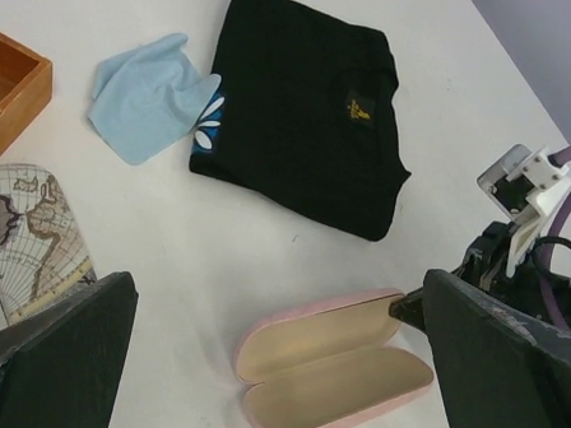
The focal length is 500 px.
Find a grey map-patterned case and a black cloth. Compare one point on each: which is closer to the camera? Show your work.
Grey map-patterned case: pixel (35, 249), depth ≈ 32.9 cm
Black cloth: pixel (306, 135), depth ≈ 49.7 cm
Depths: 32.9 < 49.7
Closer to the camera: grey map-patterned case
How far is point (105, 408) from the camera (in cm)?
12.2
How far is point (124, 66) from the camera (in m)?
0.457
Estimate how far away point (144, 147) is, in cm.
44.1
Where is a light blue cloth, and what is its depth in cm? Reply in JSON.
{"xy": [151, 93], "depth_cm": 46.5}
